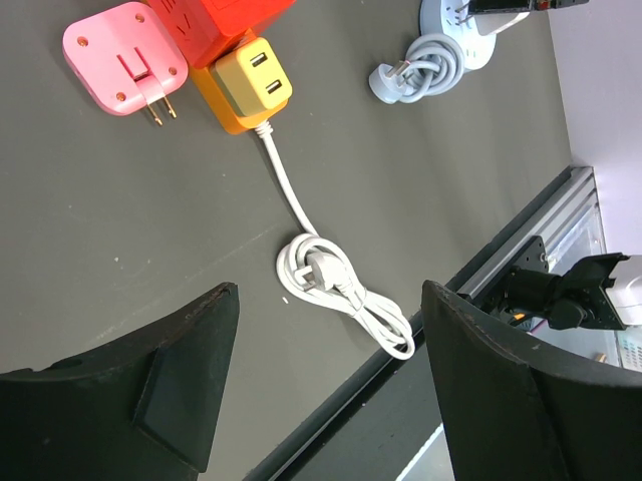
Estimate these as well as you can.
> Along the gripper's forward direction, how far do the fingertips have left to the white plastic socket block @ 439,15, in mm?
351
